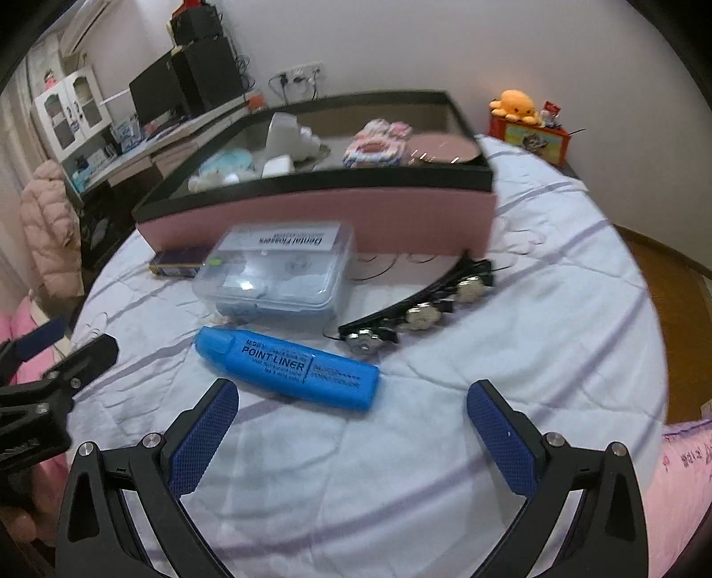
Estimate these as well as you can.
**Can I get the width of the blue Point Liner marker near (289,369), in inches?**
Close to 1.0 in.

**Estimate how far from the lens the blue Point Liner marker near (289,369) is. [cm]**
11.9 cm, roughly.

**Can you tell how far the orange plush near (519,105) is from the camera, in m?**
Somewhere near 0.662 m.

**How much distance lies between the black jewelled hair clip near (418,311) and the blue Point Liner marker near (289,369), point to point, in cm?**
That's roughly 6.5 cm.

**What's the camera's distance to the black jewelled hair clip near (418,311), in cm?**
Approximately 12.6 cm.

